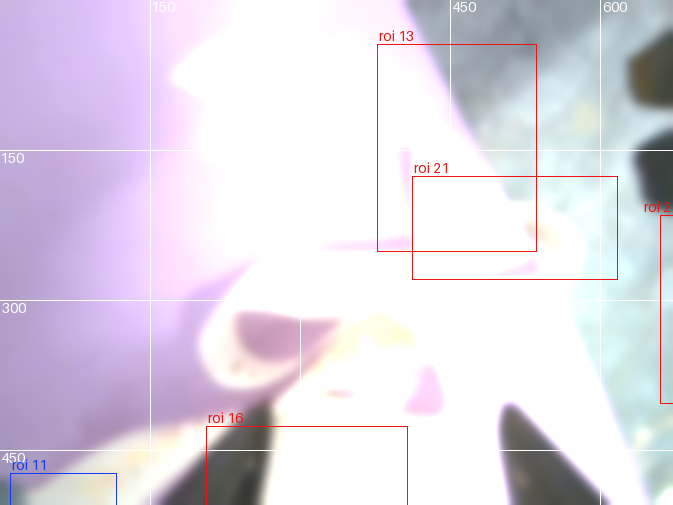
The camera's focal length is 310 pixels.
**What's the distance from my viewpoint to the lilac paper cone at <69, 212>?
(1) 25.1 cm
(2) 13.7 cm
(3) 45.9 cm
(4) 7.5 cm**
(2) 13.7 cm

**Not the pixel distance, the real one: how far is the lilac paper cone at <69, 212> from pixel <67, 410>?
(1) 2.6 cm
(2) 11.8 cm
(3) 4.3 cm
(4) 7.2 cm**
(4) 7.2 cm

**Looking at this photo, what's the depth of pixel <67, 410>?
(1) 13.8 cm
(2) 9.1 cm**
(1) 13.8 cm

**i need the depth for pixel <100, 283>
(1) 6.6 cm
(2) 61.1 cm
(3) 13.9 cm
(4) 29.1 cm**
(3) 13.9 cm

